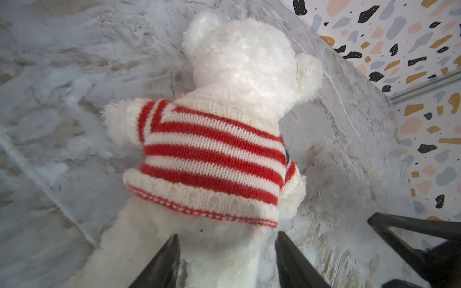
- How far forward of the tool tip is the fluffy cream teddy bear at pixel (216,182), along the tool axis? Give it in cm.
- 2.4cm or so.
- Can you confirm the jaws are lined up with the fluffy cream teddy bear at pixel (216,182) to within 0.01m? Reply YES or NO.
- NO
